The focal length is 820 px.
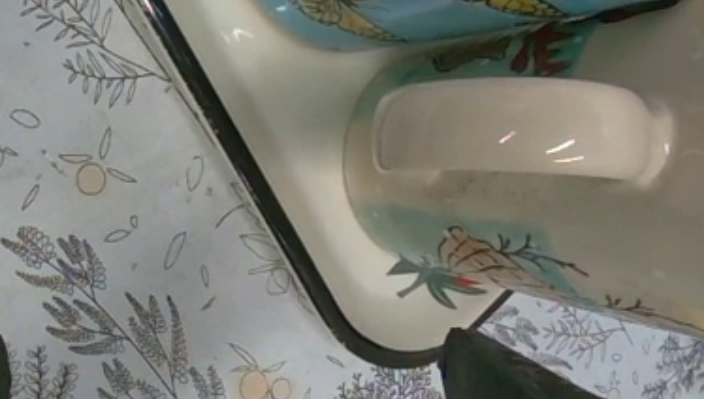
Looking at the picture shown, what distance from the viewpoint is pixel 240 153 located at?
0.244m

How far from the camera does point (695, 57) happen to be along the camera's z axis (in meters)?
0.179

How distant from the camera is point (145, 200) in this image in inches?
9.51

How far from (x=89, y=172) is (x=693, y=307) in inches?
6.26

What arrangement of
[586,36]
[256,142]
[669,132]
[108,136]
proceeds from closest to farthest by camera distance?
[669,132] < [586,36] < [108,136] < [256,142]

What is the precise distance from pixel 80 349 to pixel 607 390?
0.247 metres

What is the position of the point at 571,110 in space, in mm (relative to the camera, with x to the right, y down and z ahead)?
(41, -17, 165)

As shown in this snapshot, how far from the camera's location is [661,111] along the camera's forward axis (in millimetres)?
178

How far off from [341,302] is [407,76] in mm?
79

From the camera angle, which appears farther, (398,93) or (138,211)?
(138,211)

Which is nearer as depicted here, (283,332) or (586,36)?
(586,36)

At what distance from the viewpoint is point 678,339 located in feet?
1.339

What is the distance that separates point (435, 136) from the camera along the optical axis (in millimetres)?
169

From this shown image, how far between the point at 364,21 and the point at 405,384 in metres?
0.142

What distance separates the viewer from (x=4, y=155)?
21.6 cm

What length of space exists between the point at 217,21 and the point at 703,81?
13.6cm

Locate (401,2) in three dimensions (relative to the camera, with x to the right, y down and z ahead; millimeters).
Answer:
(12, -49, 213)

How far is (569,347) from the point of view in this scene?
0.362 metres

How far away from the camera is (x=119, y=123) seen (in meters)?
0.235

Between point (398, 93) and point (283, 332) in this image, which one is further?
point (283, 332)

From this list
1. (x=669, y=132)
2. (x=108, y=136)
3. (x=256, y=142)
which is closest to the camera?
(x=669, y=132)

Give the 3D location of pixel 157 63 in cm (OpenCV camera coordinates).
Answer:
(-5.9, -4.1, 24.1)

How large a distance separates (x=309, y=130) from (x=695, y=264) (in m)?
0.130
